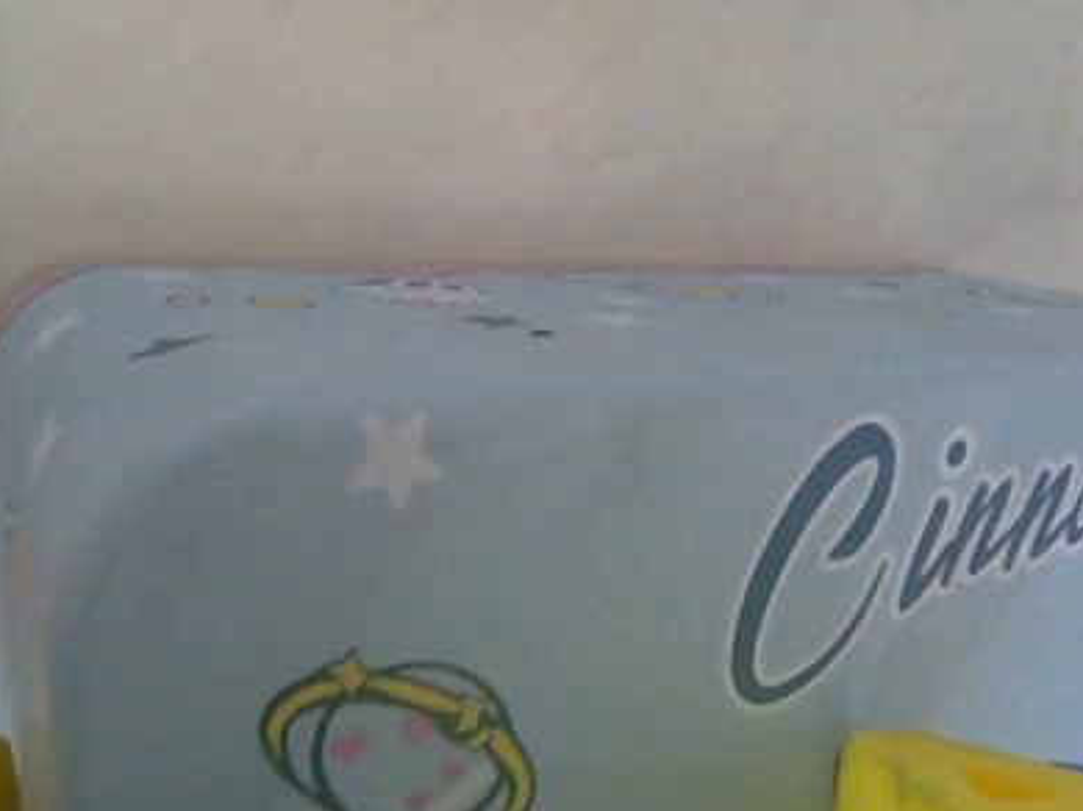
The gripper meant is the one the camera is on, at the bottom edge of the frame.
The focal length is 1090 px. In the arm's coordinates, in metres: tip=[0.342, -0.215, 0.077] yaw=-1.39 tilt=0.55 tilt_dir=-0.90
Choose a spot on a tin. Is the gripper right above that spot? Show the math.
Tin: at (517, 545)
Where the gripper would land: (426, 791)
Error right in the picture ~ -0.001 m
Error up in the picture ~ 0.027 m
Picture right, in the arm's axes = (cos(yaw), sin(yaw)) = (cos(-1.39), sin(-1.39)) = (0.180, -0.984)
Picture up, in the arm's axes = (-sin(yaw), cos(yaw)) = (0.984, 0.180)
Move = error right * picture right + error up * picture up = -0.001 * (0.180, -0.984) + 0.027 * (0.984, 0.180) = (0.026, 0.006) m
Target = tip + move = (0.342, -0.215) + (0.026, 0.006) = (0.368, -0.209) m
Length of the move = sqrt(0.026**2 + 0.006**2) = 0.027 m
Lined up (within 0.02 m)? 0.027 >= 0.02, so no
